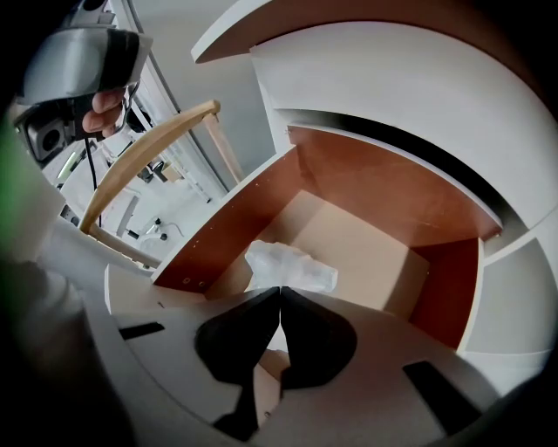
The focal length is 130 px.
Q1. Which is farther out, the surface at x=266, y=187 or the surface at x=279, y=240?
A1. surface at x=279, y=240

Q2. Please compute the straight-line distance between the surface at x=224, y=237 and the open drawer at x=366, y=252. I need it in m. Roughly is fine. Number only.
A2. 0.21

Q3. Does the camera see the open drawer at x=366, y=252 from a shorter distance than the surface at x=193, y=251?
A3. nope

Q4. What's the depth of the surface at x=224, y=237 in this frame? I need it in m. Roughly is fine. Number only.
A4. 0.17

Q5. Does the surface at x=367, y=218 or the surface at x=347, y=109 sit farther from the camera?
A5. surface at x=367, y=218

